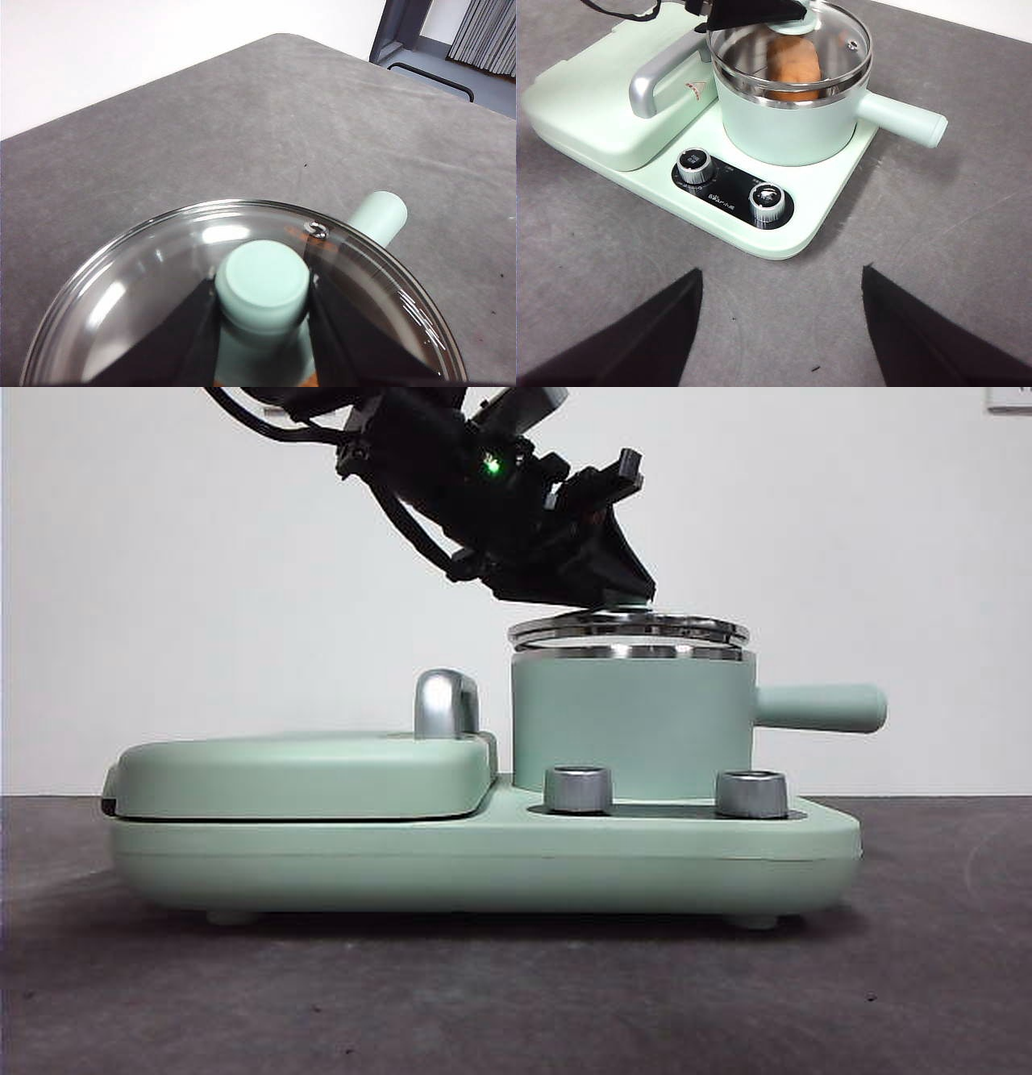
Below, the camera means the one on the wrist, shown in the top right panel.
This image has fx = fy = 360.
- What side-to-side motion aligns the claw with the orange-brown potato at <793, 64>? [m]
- To be in line with the orange-brown potato at <793, 64>, the fingertips should slide 0.012 m to the right.
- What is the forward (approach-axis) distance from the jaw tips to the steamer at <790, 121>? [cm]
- Only counting the approach direction, the steamer at <790, 121> is forward of the fingertip plane by 22.5 cm.
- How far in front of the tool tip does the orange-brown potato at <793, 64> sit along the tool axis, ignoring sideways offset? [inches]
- Counting only the direction the gripper points, the orange-brown potato at <793, 64> is ahead of the jaw tips by 10.5 in.
